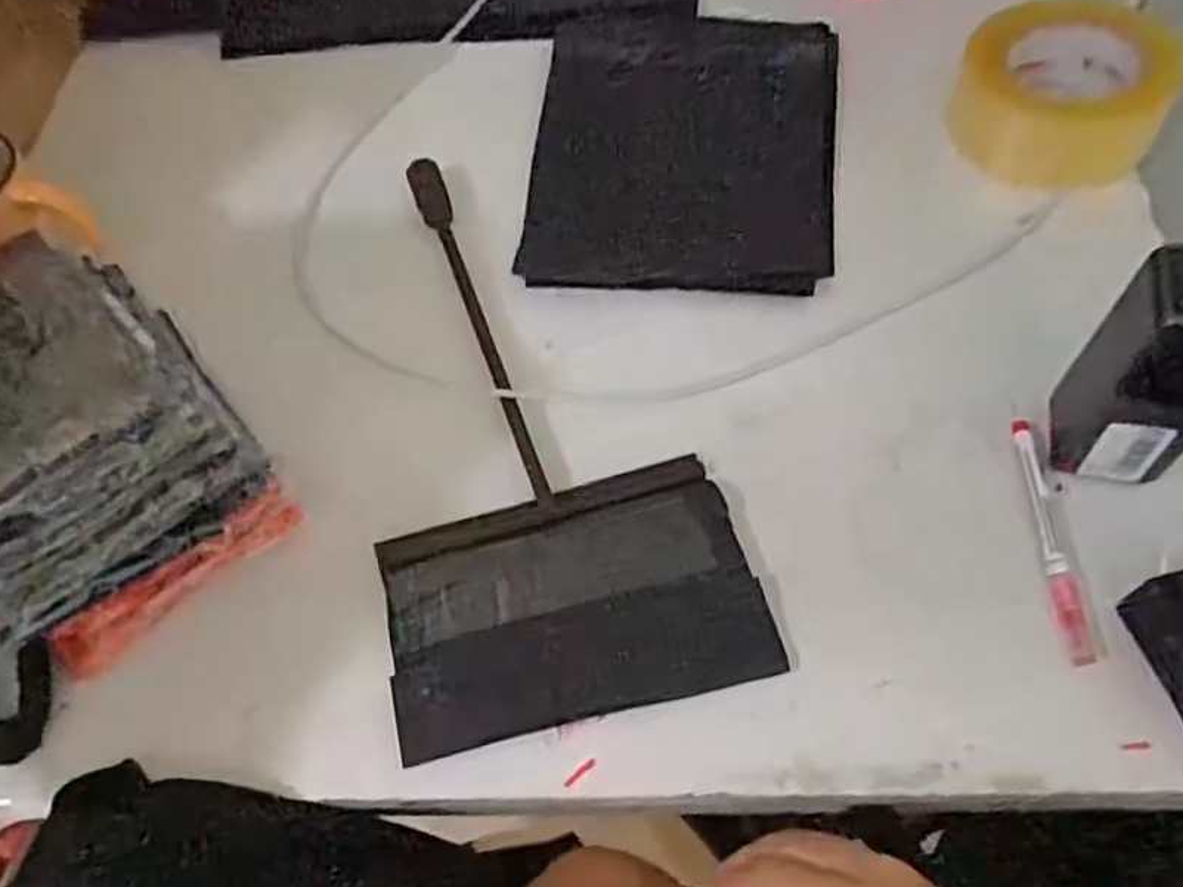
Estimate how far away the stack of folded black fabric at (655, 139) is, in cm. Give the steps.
Edge pixels: (530, 162), (836, 162)
True size across the view ≈ 21.3 cm
Size in pixels = 836 − 530 = 306 px
Focal length ≈ 920 px
Depth = focal length × true size ÷ size in pixels = 920 × 21.3 ÷ 306 = 64.0 cm
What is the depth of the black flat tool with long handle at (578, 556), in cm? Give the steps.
Edge pixels: (426, 157), (426, 764)
True size across the view ≈ 36.1 cm
Size in pixels = 764 − 157 = 607 px
Depth = focal length × true size ÷ size in pixels = 920 × 36.1 ÷ 607 = 54.7 cm
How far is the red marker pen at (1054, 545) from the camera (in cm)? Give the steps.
Edge pixels: (1020, 418), (1085, 666)
True size across the view ≈ 13.4 cm
Size in pixels = √((1085 − 1020)² + (666 − 418)²) = 256 px
Depth = focal length × true size ÷ size in pixels = 920 × 13.4 ÷ 256 = 48.2 cm
